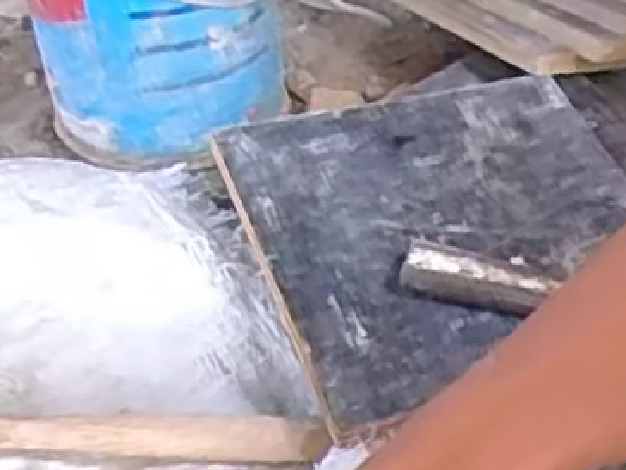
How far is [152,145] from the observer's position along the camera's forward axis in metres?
0.79

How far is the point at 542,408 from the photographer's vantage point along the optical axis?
1.169 feet

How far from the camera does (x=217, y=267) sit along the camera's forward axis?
2.287ft

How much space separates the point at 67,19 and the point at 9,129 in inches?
6.05

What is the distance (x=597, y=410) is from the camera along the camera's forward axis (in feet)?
1.13

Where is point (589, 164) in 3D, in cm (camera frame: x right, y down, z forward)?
(18.3, -4.7, 71.5)

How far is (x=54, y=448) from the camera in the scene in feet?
1.99

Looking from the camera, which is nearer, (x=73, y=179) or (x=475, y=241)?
(x=475, y=241)

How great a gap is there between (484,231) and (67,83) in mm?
308

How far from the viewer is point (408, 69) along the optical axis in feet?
2.99

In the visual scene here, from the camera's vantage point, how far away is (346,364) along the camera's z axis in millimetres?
590

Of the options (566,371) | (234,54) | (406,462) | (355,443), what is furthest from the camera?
(234,54)

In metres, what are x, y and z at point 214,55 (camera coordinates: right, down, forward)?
(-0.065, -0.120, 0.764)

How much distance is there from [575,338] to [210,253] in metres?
0.39

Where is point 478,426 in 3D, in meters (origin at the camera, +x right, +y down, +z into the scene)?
(0.056, 0.065, 0.370)

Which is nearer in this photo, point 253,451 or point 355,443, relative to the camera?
point 355,443

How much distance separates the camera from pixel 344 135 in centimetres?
71.4

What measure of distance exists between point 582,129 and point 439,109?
0.327ft

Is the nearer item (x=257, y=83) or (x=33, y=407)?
(x=33, y=407)

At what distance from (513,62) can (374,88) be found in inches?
5.52

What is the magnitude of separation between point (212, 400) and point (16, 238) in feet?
0.54

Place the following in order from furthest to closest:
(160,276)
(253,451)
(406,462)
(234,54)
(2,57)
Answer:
(2,57) → (234,54) → (160,276) → (253,451) → (406,462)

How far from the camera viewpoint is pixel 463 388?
37.8 cm
